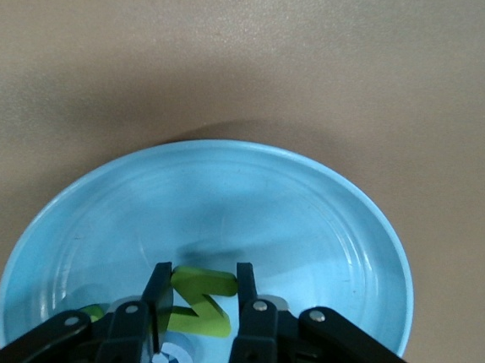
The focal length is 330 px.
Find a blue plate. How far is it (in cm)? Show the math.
Pixel: (210, 204)
Edge pixels: (18, 241), (402, 249)
Apparent span = sqrt((402 - 18)^2 + (249 - 241)^2) = 384 px
Actual span: about 16.7 cm
Distance = focal length * actual span / apparent span = 330 * 16.7 / 384 = 14.4 cm
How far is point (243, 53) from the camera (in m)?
0.145
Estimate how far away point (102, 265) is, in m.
0.167
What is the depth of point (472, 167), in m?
0.166
